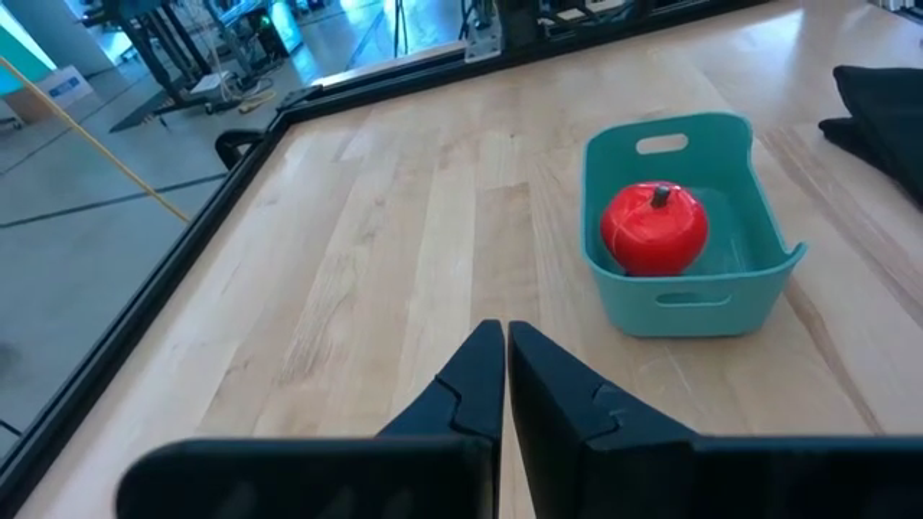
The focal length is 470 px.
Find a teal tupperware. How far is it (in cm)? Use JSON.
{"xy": [713, 302], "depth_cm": 23.1}
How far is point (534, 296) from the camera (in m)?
0.31
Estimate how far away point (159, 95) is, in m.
3.81
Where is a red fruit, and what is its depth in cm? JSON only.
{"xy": [652, 224], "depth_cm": 25.4}
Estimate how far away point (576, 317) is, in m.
0.29
